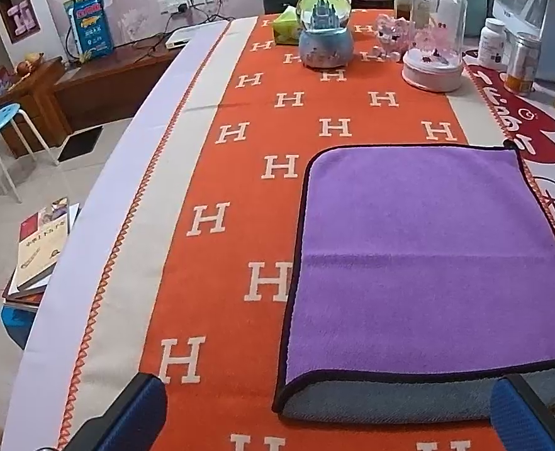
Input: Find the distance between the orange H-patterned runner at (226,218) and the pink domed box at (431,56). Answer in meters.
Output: 0.446 meters
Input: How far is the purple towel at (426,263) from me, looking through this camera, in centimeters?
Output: 36.0 centimeters
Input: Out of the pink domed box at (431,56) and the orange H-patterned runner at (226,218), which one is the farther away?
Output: the pink domed box
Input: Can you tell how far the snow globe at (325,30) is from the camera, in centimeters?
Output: 63.0 centimeters
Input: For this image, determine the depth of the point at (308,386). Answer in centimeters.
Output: 27.8 centimeters
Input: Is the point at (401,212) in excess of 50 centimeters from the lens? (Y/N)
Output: N
